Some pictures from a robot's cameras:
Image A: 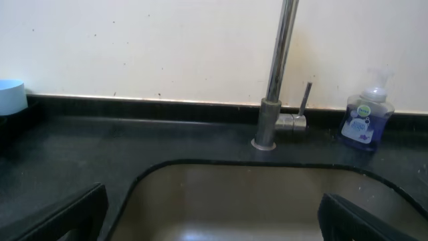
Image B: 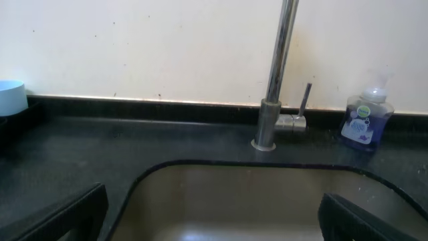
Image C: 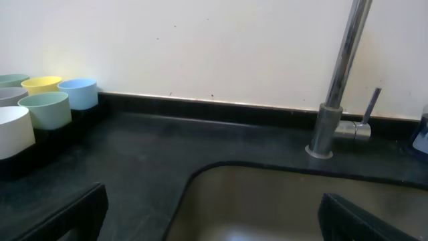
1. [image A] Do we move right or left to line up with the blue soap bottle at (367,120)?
right
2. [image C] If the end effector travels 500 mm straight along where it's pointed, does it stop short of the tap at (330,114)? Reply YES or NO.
NO
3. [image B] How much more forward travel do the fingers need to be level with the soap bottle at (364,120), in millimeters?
about 316 mm
